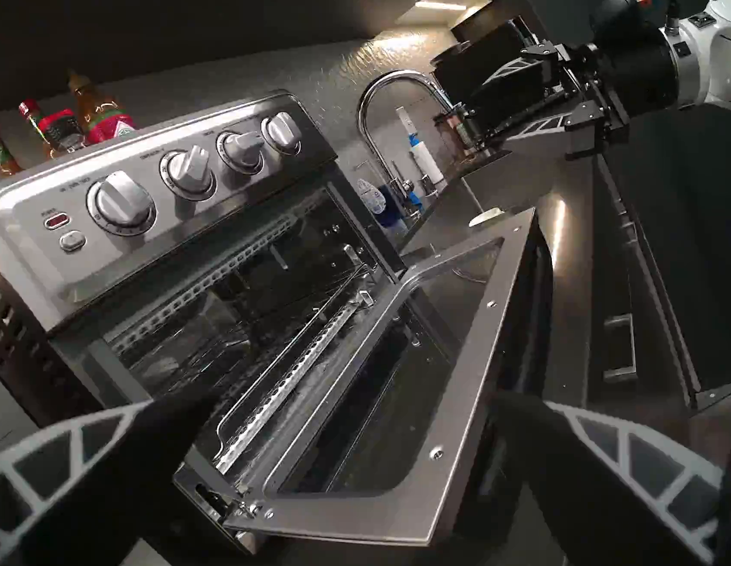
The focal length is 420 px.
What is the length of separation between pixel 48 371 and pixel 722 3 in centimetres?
62.6

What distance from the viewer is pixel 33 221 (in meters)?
0.26

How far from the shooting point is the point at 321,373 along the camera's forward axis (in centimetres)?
41.6

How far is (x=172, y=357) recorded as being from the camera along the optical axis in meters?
0.33

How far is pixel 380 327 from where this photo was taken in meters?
0.48

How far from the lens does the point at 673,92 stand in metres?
0.33

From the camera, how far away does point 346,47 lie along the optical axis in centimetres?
136.8

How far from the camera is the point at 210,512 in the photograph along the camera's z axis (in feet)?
0.91

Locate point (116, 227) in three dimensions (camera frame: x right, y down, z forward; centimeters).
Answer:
(-18.8, -4.3, 30.0)

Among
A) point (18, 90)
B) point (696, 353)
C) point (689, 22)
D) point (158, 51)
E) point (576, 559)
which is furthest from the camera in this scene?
point (696, 353)

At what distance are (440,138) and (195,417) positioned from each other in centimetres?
163.3

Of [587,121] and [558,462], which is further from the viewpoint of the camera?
[587,121]

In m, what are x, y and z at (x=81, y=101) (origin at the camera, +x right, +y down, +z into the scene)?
(-0.383, -0.248, 0.508)

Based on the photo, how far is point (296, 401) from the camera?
38.6 cm

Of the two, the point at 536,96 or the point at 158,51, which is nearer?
the point at 536,96

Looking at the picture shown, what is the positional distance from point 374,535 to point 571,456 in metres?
0.14

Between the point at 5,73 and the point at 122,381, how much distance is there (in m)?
0.54

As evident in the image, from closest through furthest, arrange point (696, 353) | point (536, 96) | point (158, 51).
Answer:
point (536, 96)
point (158, 51)
point (696, 353)

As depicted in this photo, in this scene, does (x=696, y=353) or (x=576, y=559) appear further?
(x=696, y=353)

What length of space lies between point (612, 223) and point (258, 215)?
0.60 meters

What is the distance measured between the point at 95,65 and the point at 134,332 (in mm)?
606

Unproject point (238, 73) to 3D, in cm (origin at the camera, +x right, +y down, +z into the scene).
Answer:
(-31.1, -52.3, 99.4)

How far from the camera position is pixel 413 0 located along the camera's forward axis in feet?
4.22
